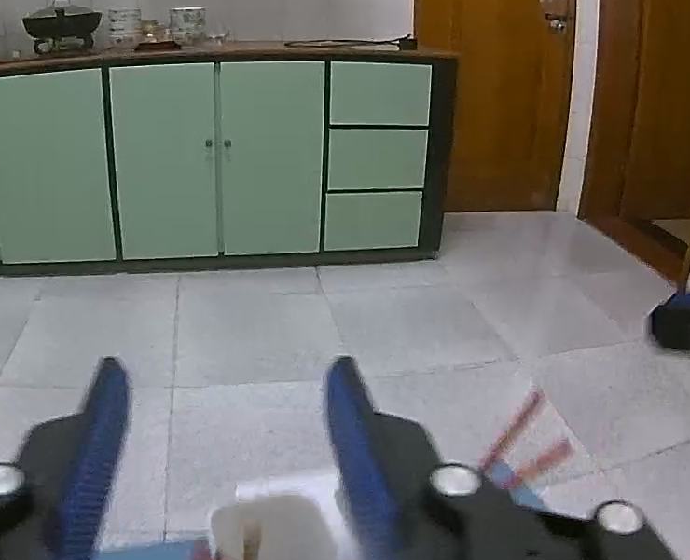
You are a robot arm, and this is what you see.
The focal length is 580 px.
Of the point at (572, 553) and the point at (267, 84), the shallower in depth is the point at (572, 553).
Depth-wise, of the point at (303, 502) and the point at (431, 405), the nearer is the point at (303, 502).
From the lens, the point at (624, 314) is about 6.4 ft away.
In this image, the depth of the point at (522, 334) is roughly 5.9 ft.
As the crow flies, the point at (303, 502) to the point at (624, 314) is 6.3 ft.
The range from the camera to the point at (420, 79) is 6.3 ft.
